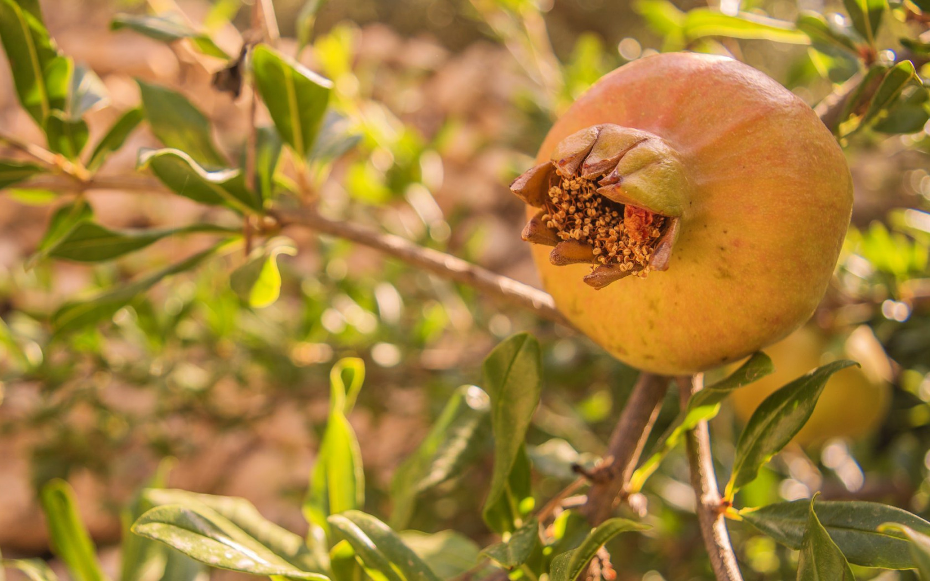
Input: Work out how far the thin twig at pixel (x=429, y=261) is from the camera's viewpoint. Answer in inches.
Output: 10.5 inches
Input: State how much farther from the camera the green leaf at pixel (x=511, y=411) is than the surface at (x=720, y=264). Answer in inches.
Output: 1.6 inches
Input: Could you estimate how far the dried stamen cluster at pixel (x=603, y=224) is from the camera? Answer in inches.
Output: 8.1 inches
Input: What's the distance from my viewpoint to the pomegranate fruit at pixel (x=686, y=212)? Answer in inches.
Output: 7.7 inches
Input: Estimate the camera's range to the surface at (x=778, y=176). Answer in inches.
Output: 7.6 inches
